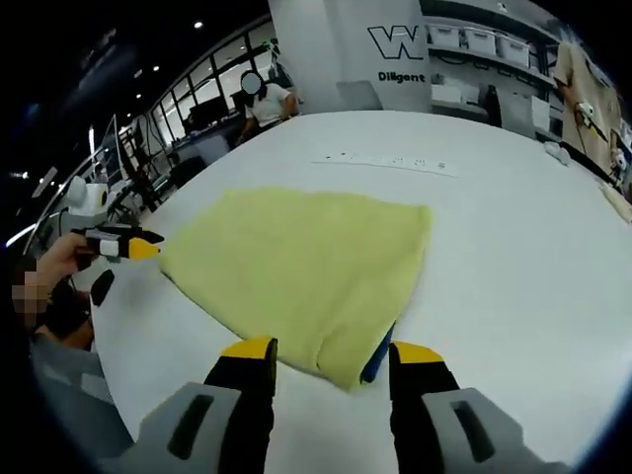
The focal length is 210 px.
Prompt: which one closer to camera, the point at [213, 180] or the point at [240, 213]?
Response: point at [240, 213]

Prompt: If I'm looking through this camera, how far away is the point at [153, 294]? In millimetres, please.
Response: 225

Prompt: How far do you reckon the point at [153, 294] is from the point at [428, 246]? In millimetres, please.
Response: 373

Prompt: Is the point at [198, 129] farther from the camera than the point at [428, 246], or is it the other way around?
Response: point at [198, 129]

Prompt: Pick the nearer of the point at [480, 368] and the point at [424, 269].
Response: point at [480, 368]

